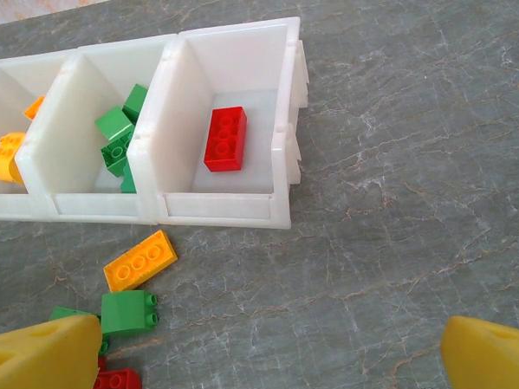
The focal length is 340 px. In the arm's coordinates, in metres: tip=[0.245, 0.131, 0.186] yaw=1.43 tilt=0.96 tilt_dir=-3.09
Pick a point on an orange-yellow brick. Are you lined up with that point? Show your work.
Orange-yellow brick: pixel (147, 259)
Spot straight below the gripper: (337, 361)
Offset right in the image: about -0.161 m
Offset up in the image: about 0.086 m
Image right, in the arm's axes = (cos(yaw), sin(yaw)) = (cos(1.43), sin(1.43)) = (0.140, 0.990)
Image up, in the arm's axes = (-sin(yaw), cos(yaw)) = (-0.990, 0.140)
Move = offset right * image right + offset up * image up = -0.161 * (0.140, 0.990) + 0.086 * (-0.990, 0.140) = (-0.108, -0.147) m
New position = tip + move = (0.245, 0.131) + (-0.108, -0.147) = (0.137, -0.016) m
Length of the move = sqrt((-0.108)^2 + (-0.147)^2) = 0.182 m
Lined up (within 0.02 m)? 0.182 >= 0.02, so no
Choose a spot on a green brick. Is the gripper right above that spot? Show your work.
Green brick: pixel (130, 315)
Spot straight below the gripper: (337, 361)
Offset right in the image: about -0.159 m
Offset up in the image: about 0.035 m
Image right, in the arm's axes = (cos(yaw), sin(yaw)) = (cos(1.43), sin(1.43)) = (0.140, 0.990)
Image up, in the arm's axes = (-sin(yaw), cos(yaw)) = (-0.990, 0.140)
Move = offset right * image right + offset up * image up = -0.159 * (0.140, 0.990) + 0.035 * (-0.990, 0.140) = (-0.057, -0.153) m
New position = tip + move = (0.245, 0.131) + (-0.057, -0.153) = (0.188, -0.022) m
Length of the move = sqrt((-0.057)^2 + (-0.153)^2) = 0.163 m
Lined up (within 0.02 m)? 0.163 >= 0.02, so no
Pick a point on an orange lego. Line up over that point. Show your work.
Orange lego: pixel (4, 171)
Spot straight below the gripper: (337, 361)
Offset right in the image: about -0.338 m
Offset up in the image: about 0.192 m
Image right, in the arm's axes = (cos(yaw), sin(yaw)) = (cos(1.43), sin(1.43)) = (0.140, 0.990)
Image up, in the arm's axes = (-sin(yaw), cos(yaw)) = (-0.990, 0.140)
Move = offset right * image right + offset up * image up = -0.338 * (0.140, 0.990) + 0.192 * (-0.990, 0.140) = (-0.237, -0.308) m
New position = tip + move = (0.245, 0.131) + (-0.237, -0.308) = (0.008, -0.177) m
Length of the move = sqrt((-0.237)^2 + (-0.308)^2) = 0.389 m
Lined up already (within 0.02 m)? 0.389 >= 0.02, so no
